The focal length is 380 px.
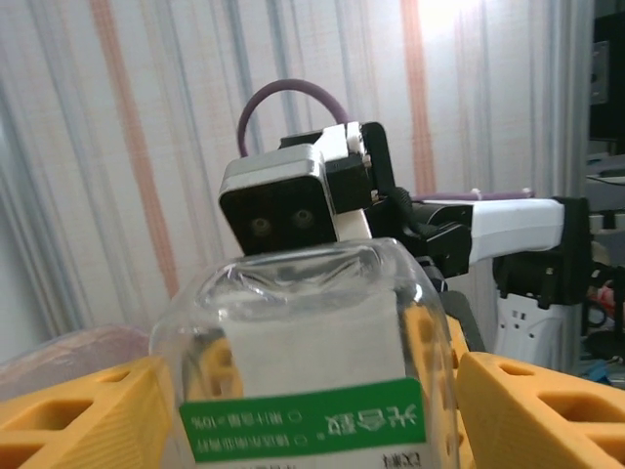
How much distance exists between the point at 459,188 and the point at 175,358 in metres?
0.70

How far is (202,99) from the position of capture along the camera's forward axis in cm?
68.4

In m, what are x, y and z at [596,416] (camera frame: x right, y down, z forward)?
(0.052, 0.033, 0.068)

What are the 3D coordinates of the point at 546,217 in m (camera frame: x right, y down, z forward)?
(0.250, -0.015, 0.396)

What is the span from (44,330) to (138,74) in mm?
578

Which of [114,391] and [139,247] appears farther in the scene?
[139,247]

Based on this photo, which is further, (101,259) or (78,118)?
(101,259)

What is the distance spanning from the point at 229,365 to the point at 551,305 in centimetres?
45.3

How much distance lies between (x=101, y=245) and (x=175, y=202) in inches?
7.28

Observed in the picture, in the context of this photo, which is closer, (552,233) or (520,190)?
(552,233)

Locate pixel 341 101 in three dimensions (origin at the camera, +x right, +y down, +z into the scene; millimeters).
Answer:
(58, -233, 676)

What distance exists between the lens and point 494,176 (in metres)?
0.70

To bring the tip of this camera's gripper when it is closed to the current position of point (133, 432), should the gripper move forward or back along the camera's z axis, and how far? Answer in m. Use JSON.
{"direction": "back", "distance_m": 0.019}

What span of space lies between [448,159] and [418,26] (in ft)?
0.76

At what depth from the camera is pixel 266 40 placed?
65.3 cm

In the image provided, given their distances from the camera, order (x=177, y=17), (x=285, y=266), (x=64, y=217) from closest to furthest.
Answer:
(x=285, y=266), (x=177, y=17), (x=64, y=217)

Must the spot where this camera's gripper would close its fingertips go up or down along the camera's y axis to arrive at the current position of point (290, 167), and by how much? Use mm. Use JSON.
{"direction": "up", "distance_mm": 59}

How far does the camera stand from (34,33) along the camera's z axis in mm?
660

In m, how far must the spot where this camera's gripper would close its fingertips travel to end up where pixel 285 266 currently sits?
0.03

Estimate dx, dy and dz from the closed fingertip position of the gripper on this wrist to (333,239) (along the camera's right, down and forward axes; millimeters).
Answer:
(10, -31, 67)

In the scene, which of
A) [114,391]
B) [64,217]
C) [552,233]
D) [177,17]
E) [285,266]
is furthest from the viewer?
[64,217]

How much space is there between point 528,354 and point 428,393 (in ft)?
1.45

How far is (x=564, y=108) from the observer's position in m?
0.66

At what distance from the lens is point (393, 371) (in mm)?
79

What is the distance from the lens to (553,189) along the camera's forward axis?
2.298 feet

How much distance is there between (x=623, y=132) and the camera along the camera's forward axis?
0.76 meters

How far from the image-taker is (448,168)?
27.48 inches
